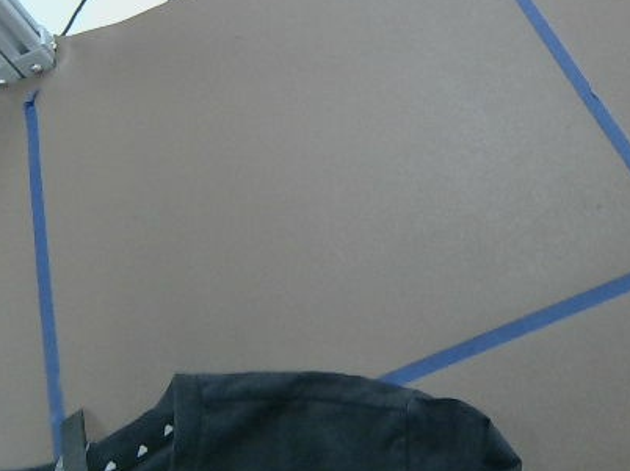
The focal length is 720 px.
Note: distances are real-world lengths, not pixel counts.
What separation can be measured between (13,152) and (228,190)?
20.2 centimetres

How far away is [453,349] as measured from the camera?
1.368 feet

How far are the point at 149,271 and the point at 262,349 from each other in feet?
0.351

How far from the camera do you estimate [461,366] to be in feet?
1.348

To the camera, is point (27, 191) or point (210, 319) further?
point (27, 191)

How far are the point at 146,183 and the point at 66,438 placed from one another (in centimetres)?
18.7

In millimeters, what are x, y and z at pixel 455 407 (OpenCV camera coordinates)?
(76, 93, 391)

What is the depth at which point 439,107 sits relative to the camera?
19.84 inches

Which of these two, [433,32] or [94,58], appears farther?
[94,58]

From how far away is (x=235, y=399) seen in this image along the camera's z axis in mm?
437

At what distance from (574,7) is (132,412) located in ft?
1.348

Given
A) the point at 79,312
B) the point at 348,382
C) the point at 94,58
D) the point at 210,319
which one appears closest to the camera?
the point at 348,382

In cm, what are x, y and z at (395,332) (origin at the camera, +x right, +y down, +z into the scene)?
(4.8, 5.8, 43.2)

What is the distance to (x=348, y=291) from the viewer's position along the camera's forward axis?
17.90 inches

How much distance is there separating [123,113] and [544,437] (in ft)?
1.318

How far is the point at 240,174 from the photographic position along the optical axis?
1.722ft

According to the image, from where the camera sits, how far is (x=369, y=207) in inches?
18.91

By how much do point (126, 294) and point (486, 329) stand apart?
0.243 meters

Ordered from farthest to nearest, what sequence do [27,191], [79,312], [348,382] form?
[27,191] → [79,312] → [348,382]

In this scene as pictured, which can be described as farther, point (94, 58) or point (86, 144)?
point (94, 58)

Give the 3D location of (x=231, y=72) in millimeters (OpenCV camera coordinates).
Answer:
(-66, -130, 578)

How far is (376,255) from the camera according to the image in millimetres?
461

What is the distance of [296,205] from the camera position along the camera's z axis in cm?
49.8
